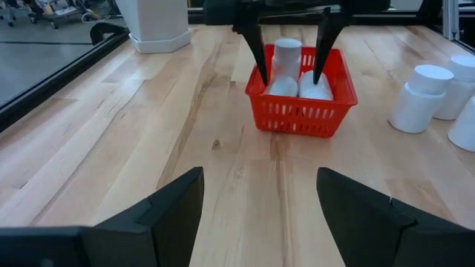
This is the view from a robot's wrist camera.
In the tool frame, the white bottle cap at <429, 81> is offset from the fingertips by 19 cm right, 2 cm up and 15 cm forward.
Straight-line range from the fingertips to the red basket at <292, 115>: 16 cm.
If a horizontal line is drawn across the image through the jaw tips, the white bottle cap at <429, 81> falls above it.
